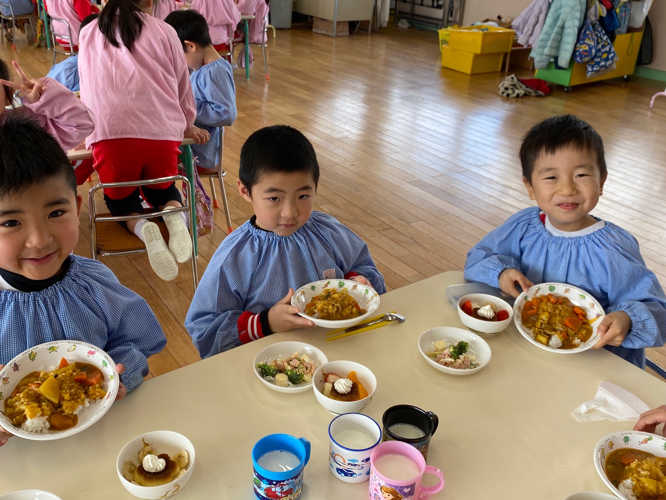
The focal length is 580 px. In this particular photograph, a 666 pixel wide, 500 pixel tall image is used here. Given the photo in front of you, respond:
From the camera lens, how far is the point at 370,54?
7551 mm

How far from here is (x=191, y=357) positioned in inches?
90.5

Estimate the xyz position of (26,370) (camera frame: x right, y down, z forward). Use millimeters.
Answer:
(-557, 219, 1046)

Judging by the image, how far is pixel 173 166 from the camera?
2528mm

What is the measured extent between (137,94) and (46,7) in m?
3.93

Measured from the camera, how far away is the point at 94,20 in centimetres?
248

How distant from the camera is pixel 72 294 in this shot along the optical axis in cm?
120

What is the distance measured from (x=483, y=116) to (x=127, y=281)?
3856 mm

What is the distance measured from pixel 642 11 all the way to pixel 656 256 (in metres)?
4.20

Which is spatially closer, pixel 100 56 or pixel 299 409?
pixel 299 409

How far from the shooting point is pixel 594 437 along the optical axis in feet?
3.45

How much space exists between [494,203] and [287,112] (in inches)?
90.6

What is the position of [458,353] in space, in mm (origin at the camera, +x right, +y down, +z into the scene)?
(259, 213, 1219)

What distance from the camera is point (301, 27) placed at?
8.97 meters

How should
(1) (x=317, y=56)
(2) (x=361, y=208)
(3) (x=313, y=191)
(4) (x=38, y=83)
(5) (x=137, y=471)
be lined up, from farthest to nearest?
(1) (x=317, y=56)
(2) (x=361, y=208)
(4) (x=38, y=83)
(3) (x=313, y=191)
(5) (x=137, y=471)

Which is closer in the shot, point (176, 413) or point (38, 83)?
point (176, 413)

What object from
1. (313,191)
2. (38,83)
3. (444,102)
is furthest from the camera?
(444,102)

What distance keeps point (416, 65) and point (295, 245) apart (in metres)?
6.05

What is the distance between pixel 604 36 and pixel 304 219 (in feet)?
18.7

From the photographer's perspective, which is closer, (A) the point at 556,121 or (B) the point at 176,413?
(B) the point at 176,413

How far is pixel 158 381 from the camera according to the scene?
1.11 metres

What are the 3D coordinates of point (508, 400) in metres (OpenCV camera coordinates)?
(0.33, 0.29, 1.12)

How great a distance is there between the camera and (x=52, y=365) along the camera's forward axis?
1073 millimetres
